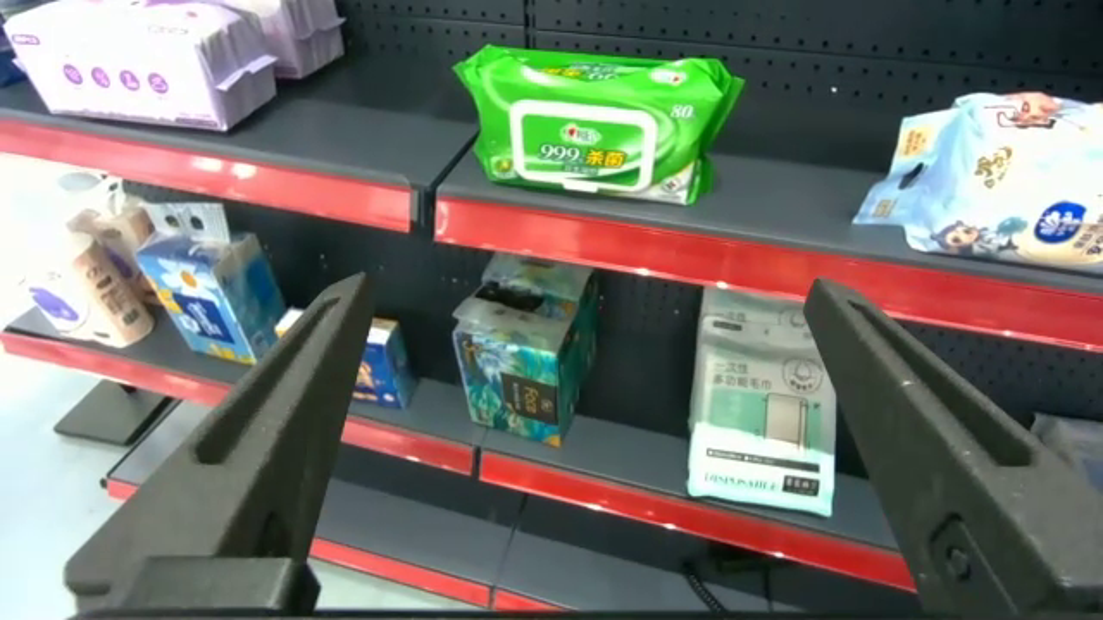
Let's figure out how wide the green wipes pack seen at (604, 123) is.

Around 107 millimetres, I'd say.

